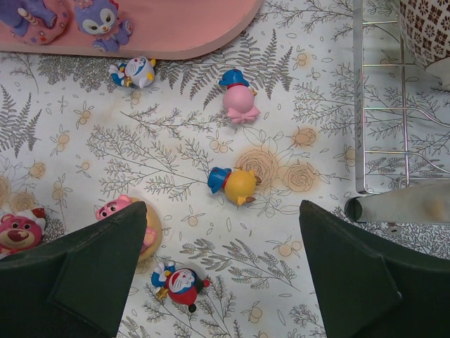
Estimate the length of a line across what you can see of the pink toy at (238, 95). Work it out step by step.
Physical size ≈ 5.2 cm
Endpoints: (233, 69), (244, 122)
Size in pixels = √((244 − 233)² + (122 − 69)²) = 54 px
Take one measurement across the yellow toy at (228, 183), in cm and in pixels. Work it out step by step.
Physical size ≈ 4.2 cm
Endpoints: (208, 179), (254, 190)
Size in pixels = √((254 − 208)² + (190 − 179)²) = 47 px
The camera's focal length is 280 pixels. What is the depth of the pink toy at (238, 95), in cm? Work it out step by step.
Depth = focal length × physical size / size in pixels = 280 × 5.2 / 54 = 27.0 cm
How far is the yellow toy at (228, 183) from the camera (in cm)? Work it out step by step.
Depth = focal length × physical size / size in pixels = 280 × 4.2 / 47 = 25.0 cm
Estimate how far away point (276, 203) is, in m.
0.255
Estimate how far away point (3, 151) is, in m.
0.311
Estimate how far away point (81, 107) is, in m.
0.306
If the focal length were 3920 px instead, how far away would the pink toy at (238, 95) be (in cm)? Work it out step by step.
Depth = focal length × physical size / size in pixels = 3920 × 5.2 / 54 = 377.5 cm
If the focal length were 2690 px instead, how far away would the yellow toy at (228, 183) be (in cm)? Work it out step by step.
Depth = focal length × physical size / size in pixels = 2690 × 4.2 / 47 = 240.4 cm
